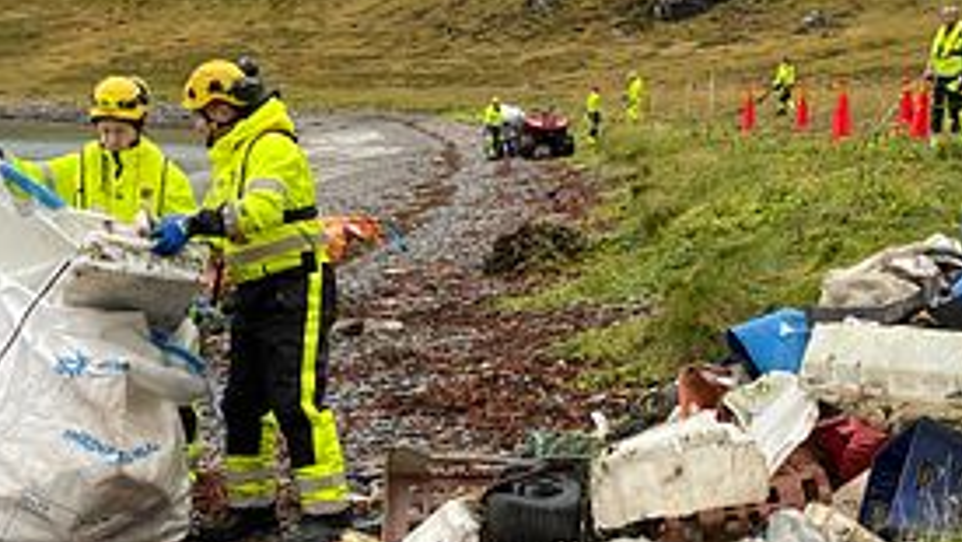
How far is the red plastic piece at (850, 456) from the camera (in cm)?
646.9
